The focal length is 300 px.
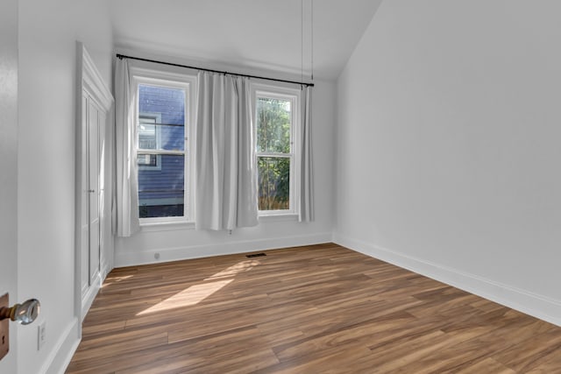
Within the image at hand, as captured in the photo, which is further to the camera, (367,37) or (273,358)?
(367,37)

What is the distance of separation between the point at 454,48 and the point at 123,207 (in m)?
4.05

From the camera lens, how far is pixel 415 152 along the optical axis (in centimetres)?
357

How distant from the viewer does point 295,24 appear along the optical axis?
4008 millimetres

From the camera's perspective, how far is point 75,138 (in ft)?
6.73

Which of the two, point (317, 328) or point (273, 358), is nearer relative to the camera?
point (273, 358)

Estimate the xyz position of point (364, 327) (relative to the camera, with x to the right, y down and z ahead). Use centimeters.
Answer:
(62, 104, 225)

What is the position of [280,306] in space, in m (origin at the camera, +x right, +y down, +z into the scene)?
(0.00, 1.04, 2.63)

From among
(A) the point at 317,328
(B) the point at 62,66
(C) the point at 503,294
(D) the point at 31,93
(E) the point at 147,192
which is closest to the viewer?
(D) the point at 31,93

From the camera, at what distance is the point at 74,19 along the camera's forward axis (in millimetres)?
2029

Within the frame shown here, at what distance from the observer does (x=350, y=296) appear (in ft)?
9.30

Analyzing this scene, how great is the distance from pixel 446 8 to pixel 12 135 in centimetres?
384

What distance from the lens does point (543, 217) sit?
2.42 metres

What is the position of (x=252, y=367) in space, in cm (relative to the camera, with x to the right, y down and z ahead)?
(-16, 107, 178)

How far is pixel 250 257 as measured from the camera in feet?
13.8

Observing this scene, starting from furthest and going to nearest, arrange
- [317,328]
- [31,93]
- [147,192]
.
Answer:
[147,192]
[317,328]
[31,93]

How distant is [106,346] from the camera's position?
1.99m

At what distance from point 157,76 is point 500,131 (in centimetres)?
390

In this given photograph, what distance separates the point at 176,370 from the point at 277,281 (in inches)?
62.9

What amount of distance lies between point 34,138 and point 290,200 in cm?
373

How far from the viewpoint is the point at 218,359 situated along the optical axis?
186 centimetres

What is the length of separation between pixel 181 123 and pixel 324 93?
233cm
